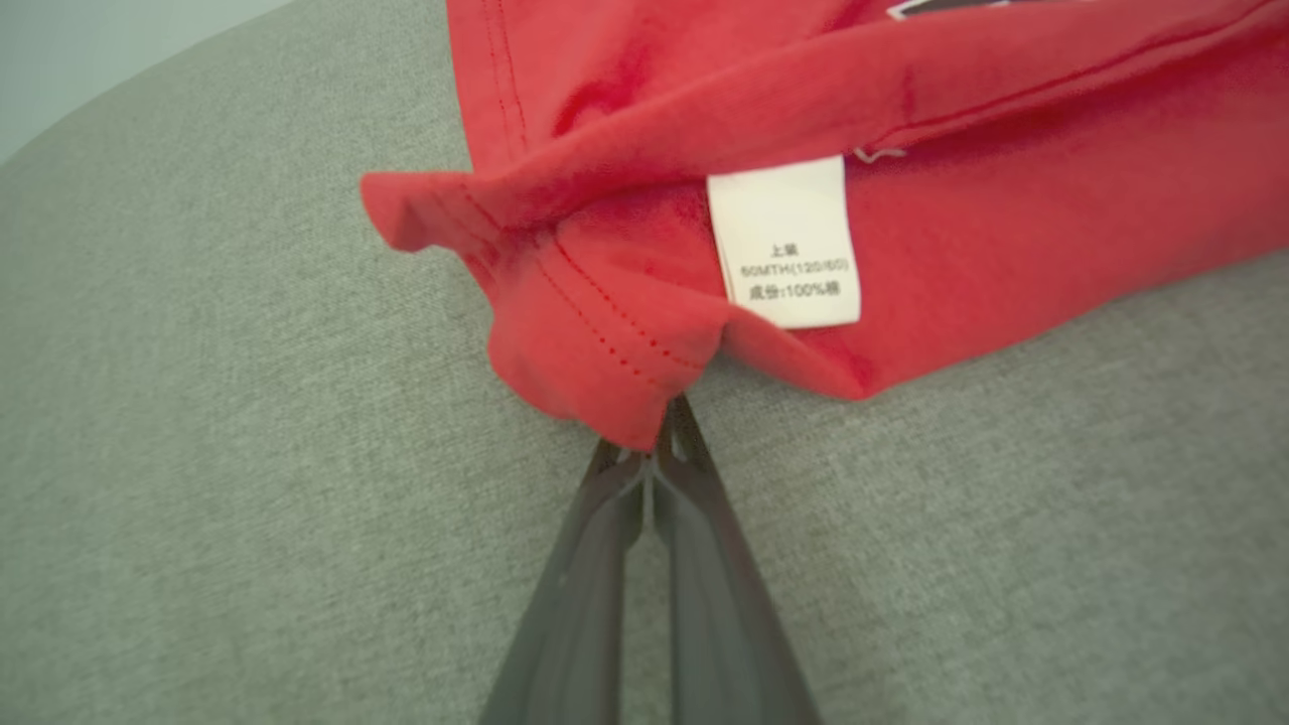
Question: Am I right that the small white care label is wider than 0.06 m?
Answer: No.

